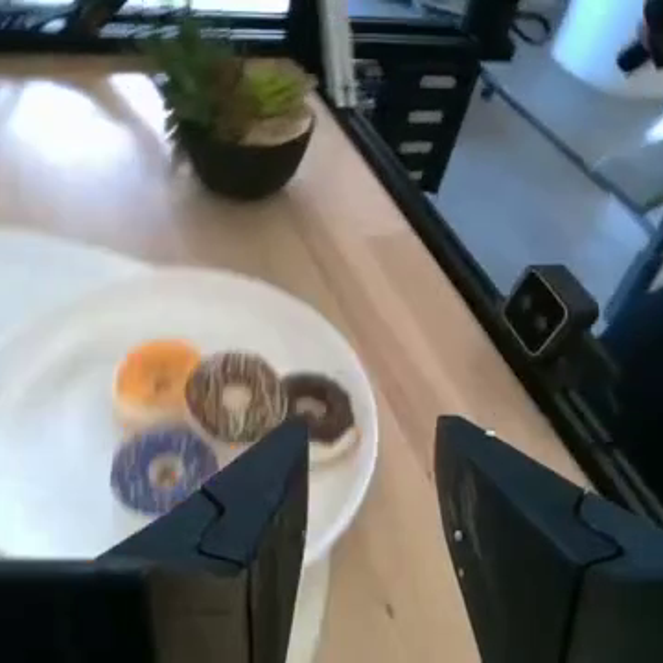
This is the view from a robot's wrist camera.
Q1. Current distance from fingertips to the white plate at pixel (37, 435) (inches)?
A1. 9.3 inches.

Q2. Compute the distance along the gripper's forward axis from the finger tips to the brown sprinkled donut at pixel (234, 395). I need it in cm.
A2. 16.8 centimetres.

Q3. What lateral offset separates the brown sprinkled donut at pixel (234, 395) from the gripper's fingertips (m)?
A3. Left 0.054 metres.

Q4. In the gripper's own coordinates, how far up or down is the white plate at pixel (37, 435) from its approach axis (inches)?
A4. Down 3.5 inches.

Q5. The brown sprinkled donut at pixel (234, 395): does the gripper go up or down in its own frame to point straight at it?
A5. Down.

